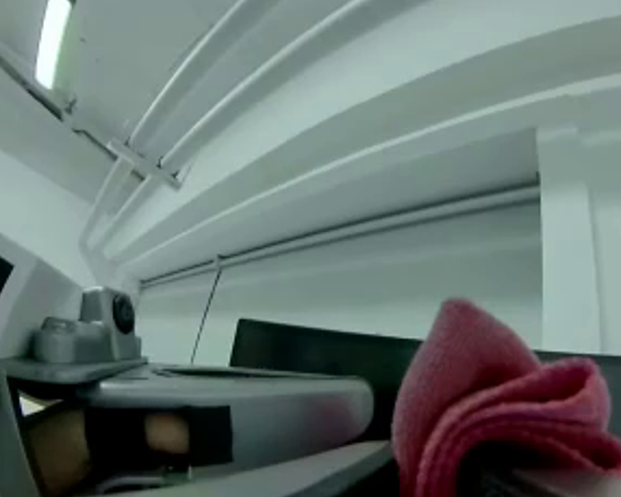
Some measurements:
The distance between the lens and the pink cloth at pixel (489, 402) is 7.4 cm.
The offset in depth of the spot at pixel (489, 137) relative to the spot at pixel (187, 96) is -55.8 cm.
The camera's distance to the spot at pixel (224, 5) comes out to 196.6 cm.
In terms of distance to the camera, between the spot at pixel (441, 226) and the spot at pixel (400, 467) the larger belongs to the spot at pixel (441, 226).
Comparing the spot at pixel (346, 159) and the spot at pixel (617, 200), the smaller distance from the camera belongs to the spot at pixel (617, 200).
